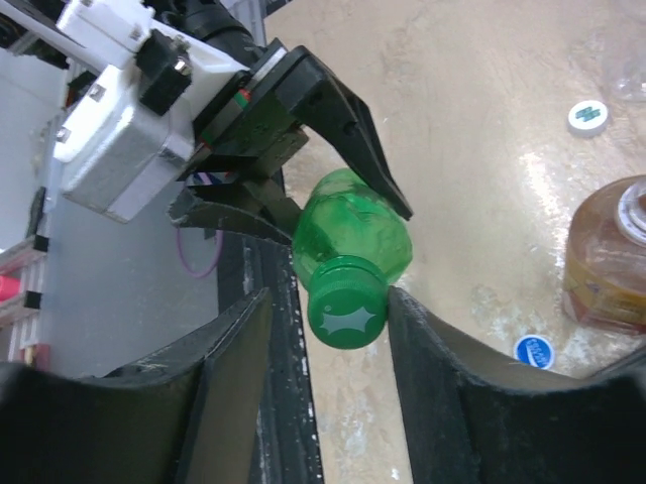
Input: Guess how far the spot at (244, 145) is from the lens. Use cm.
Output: 19cm
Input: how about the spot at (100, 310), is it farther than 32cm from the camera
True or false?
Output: true
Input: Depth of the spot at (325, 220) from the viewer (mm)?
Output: 191mm
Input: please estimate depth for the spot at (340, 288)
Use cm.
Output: 14cm
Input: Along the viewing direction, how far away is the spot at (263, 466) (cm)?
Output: 40cm
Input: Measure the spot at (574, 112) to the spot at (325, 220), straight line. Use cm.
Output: 29cm
